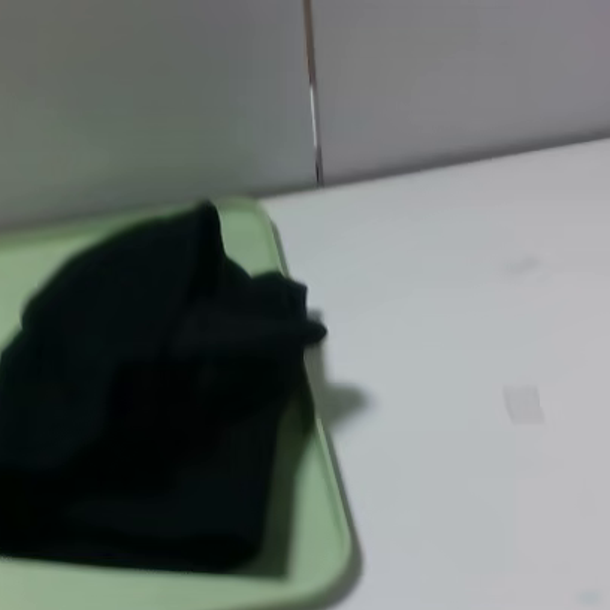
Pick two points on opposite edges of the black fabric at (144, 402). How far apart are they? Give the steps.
Physical size ~ 23.1 cm
Edge pixels: (95, 563), (205, 206)
Size in the image = sqrt((205 - 95)**2 + (563 - 206)**2) = 374 px
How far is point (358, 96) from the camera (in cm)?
69.4
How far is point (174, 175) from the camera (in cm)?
71.6
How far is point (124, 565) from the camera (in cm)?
49.6
